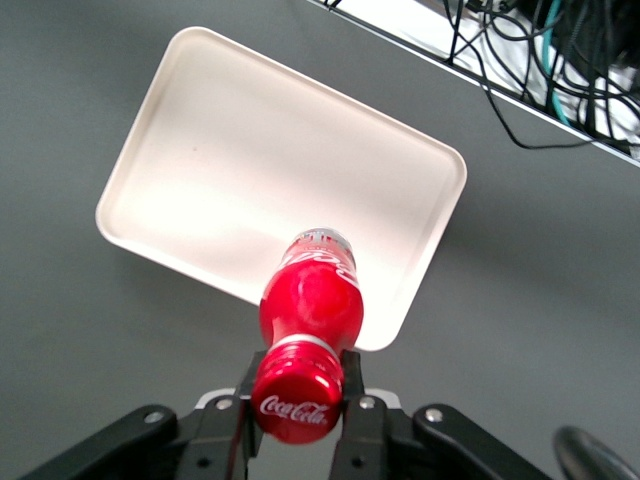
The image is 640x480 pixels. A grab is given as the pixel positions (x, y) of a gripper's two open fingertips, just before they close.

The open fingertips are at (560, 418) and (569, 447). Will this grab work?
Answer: Yes

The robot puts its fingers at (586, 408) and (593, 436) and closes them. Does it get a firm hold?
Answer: No

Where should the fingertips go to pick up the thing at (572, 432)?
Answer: [[562, 419], [566, 445]]

